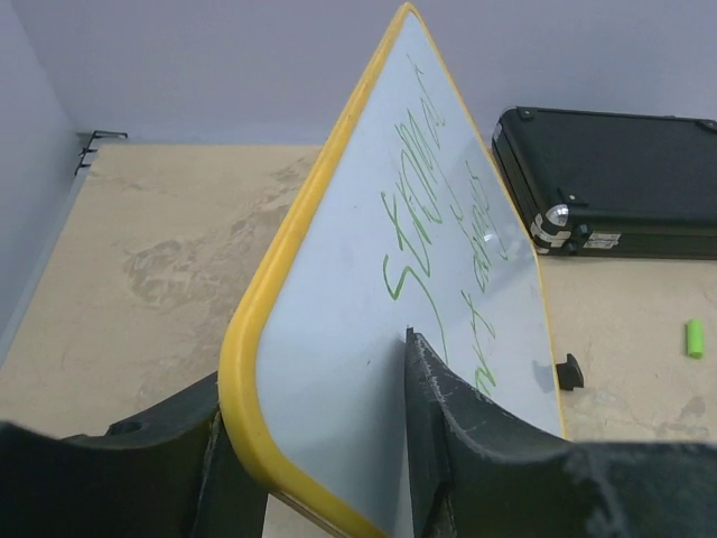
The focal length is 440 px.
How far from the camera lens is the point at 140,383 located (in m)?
0.338

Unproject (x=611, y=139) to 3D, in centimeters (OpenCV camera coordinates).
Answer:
(29.0, -15.7, 51.1)

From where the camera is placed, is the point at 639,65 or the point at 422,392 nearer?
the point at 422,392

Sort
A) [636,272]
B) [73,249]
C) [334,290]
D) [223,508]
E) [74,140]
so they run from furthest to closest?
[74,140]
[636,272]
[73,249]
[334,290]
[223,508]

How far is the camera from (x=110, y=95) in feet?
1.649

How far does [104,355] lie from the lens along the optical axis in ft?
1.146

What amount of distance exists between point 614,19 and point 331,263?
56.7 centimetres

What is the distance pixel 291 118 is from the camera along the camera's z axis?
0.551 metres

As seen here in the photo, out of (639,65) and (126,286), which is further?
(639,65)

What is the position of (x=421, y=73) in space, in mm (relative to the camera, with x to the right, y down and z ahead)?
(34, -122, 266)

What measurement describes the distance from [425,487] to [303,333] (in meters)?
0.044

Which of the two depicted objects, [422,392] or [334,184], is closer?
[422,392]

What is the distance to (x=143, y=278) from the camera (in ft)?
1.312

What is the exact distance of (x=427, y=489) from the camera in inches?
3.35

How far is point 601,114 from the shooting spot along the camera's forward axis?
54.7 centimetres

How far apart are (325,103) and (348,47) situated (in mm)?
73

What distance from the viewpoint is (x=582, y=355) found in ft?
1.280

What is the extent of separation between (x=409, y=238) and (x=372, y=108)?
0.060 meters

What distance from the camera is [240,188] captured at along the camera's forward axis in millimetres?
489

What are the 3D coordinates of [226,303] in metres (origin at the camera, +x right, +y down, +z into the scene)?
(-0.125, 0.027, 0.392)

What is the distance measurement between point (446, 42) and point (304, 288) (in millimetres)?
488

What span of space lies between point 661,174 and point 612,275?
0.431 feet

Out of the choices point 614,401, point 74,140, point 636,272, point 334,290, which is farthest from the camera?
point 74,140
